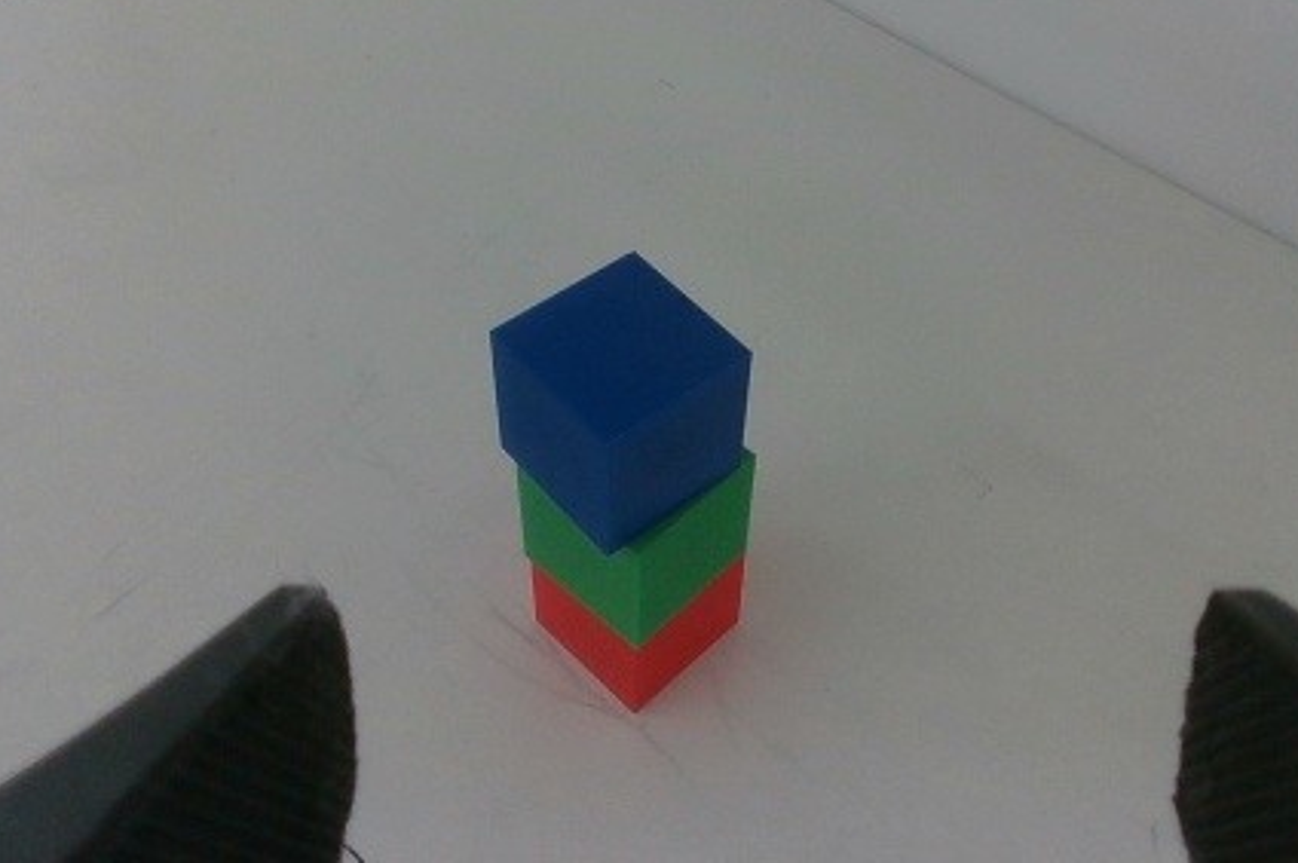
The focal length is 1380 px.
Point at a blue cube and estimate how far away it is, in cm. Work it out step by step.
Location: (619, 368)
Edges: (555, 295), (692, 494)
Size in the image = √((692 − 555)² + (494 − 295)²) = 242 px
Physical size ≈ 6.9 cm
Depth = focal length × physical size / size in the image = 1380 × 6.9 / 242 = 39.3 cm
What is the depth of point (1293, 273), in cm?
62.5
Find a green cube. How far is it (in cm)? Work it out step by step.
Location: (638, 582)
Edges: (535, 562), (745, 542)
Size in the image = √((745 − 535)² + (562 − 542)²) = 211 px
Physical size ≈ 6.6 cm
Depth = focal length × physical size / size in the image = 1380 × 6.6 / 211 = 43.2 cm
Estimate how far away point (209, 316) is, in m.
0.565
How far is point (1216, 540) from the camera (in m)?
0.527
